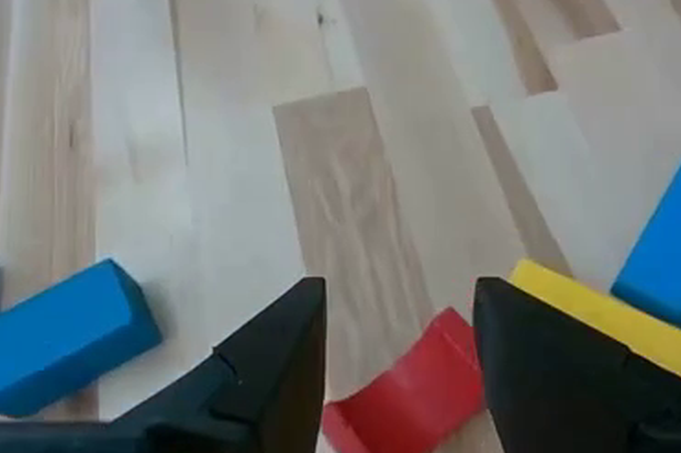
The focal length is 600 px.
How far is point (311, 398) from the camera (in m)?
0.093
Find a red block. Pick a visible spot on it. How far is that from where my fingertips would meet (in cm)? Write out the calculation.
Where the fingertips would meet: at (398, 311), depth ≈ 11.0 cm
Red block: at (406, 400), depth ≈ 20.7 cm
Forward = object depth − fingertip depth = 20.7 − 11.0 = 9.7 cm
Right of the fingertips ≈ 1.2 cm
Down from the fingertips ≈ 4.8 cm
Straight-line distance = √(forward² + right² + down²) = √(9.7² + 1.2² + 4.8²) = 10.9 cm
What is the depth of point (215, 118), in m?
0.283
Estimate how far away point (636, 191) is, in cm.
25.1
